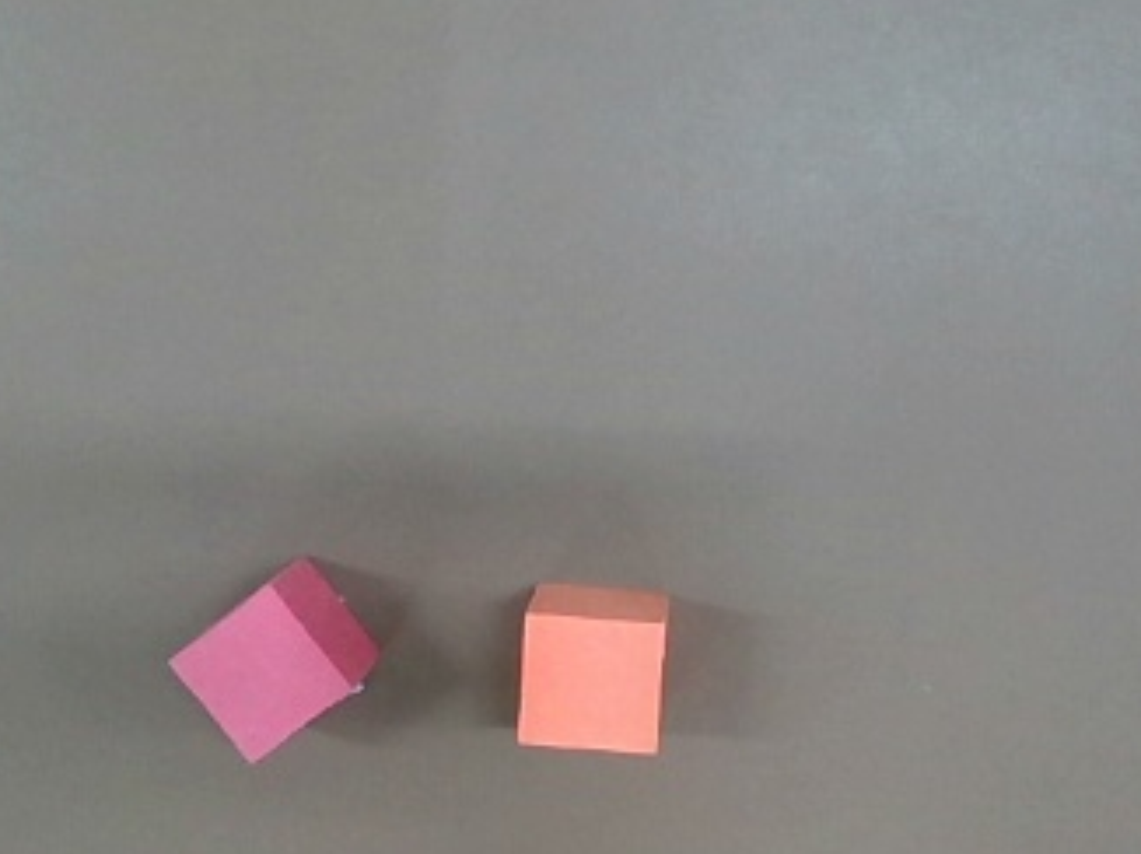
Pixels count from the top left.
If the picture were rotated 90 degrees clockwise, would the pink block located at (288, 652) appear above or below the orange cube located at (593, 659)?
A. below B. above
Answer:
B
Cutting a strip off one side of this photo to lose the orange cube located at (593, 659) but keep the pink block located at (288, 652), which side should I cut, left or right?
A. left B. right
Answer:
B
